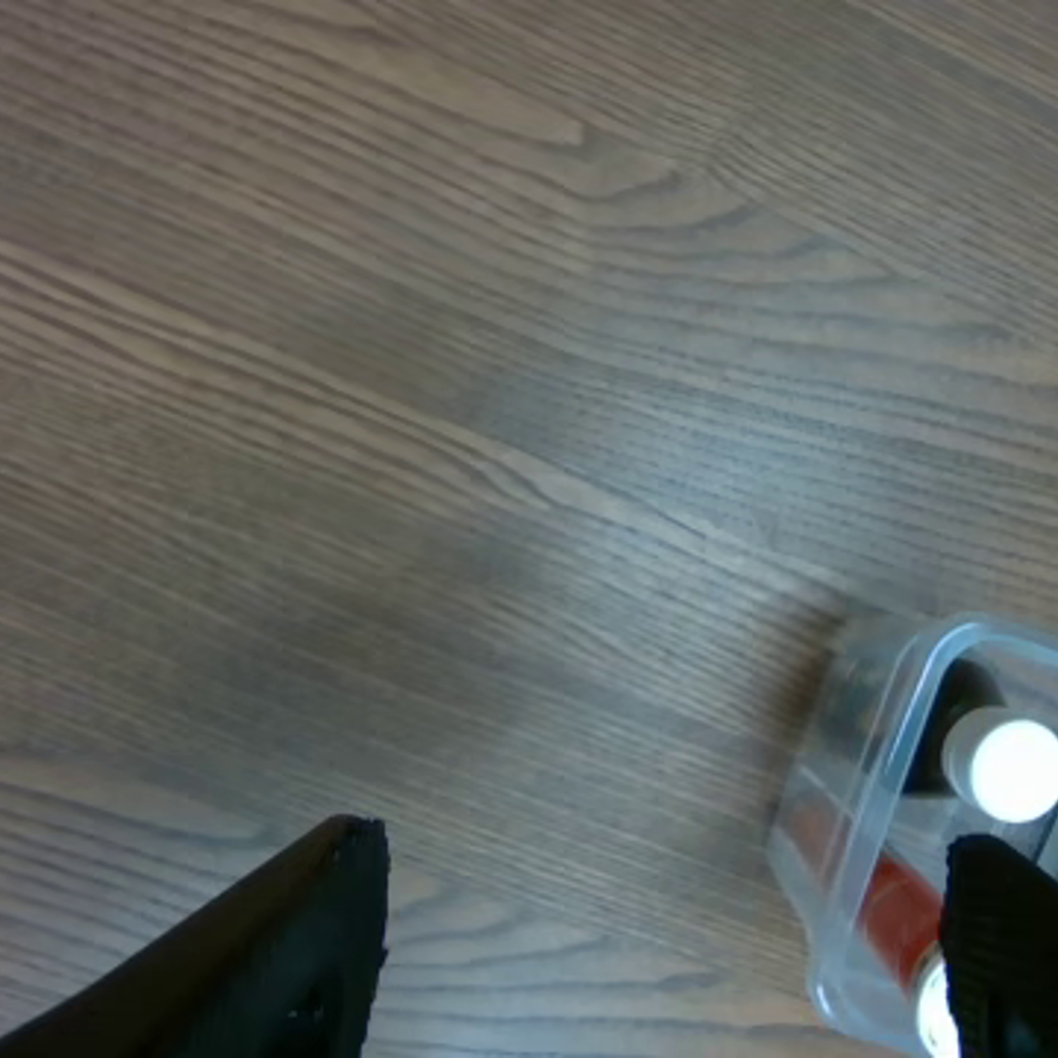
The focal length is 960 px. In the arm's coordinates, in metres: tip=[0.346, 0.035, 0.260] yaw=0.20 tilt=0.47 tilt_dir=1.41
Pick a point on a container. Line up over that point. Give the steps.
Container: at (850, 827)
Where the gripper would land: (533, 606)
Gap right in the picture: about 0.090 m
Gap up in the picture: about -0.058 m
Picture right, in the arm's axes = (cos(yaw), sin(yaw)) = (cos(0.20), sin(0.20)) = (0.980, 0.199)
Picture up, in the arm's axes = (-sin(yaw), cos(yaw)) = (-0.199, 0.980)
Move = gap right * picture right + gap up * picture up = 0.090 * (0.980, 0.199) + (-0.058) * (-0.199, 0.980) = (0.100, -0.039) m
Target = tip + move = (0.346, 0.035) + (0.100, -0.039) = (0.446, -0.004) m
Distance to move = sqrt(0.100^2 + (-0.039)^2) = 0.107 m
Lined up already (within 0.02 m)? 0.107 >= 0.02, so no
